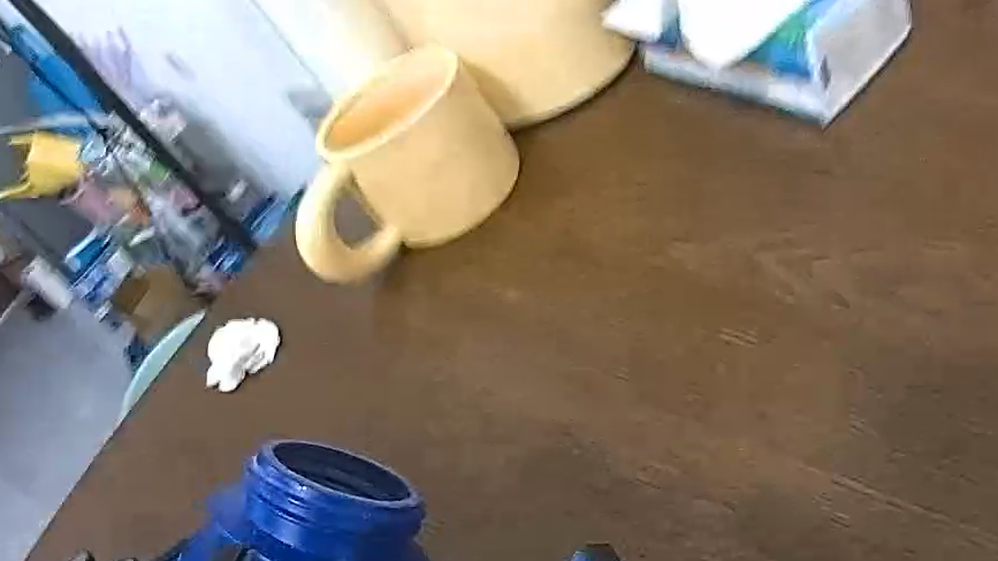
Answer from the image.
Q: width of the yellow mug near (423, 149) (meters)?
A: That'd be about 0.125 m.
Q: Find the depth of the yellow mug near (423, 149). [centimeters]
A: It's 35.0 cm away.
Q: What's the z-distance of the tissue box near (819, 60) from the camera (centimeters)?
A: 25.9 cm, roughly.
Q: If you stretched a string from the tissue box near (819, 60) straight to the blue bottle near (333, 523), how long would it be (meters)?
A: approx 0.286 m
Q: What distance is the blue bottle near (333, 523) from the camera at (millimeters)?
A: That's 143 mm.
